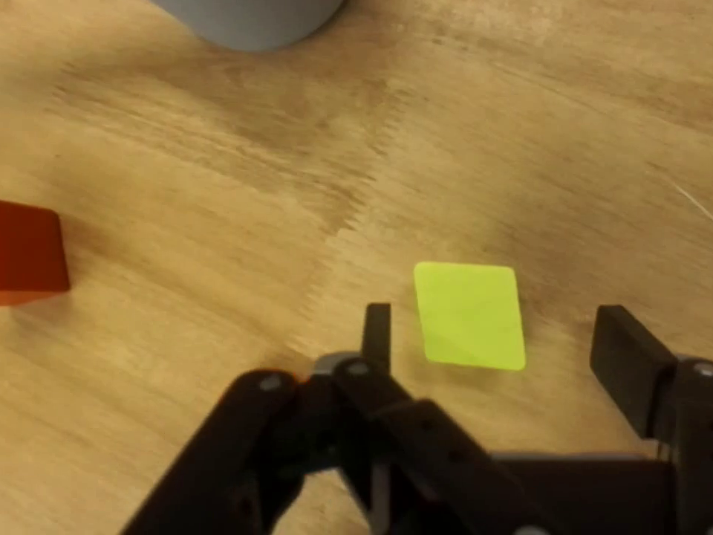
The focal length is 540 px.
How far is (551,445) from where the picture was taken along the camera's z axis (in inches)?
6.86

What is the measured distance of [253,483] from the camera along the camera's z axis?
0.092 meters

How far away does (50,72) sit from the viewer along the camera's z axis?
0.224 meters

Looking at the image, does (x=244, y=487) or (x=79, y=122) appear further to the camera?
(x=79, y=122)

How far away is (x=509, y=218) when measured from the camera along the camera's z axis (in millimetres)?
181

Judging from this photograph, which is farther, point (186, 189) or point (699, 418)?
point (186, 189)

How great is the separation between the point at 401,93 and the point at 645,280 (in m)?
0.104

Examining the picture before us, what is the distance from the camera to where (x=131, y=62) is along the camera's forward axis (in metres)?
0.217

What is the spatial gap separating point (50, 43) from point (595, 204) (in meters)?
0.217

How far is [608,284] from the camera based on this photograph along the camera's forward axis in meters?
0.172

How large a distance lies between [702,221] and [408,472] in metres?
0.138

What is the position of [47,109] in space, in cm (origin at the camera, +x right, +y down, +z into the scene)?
(-12.1, -6.2, 22.4)

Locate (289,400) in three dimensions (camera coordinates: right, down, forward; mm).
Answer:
(-13, 27, 112)

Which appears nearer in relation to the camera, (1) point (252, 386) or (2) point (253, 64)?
(1) point (252, 386)

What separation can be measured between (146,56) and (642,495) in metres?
0.216

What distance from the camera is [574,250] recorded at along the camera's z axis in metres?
0.175

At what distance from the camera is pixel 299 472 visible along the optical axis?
0.117 m

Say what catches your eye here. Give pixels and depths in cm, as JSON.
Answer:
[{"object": "yellow cube", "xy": [471, 316], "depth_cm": 14.8}]
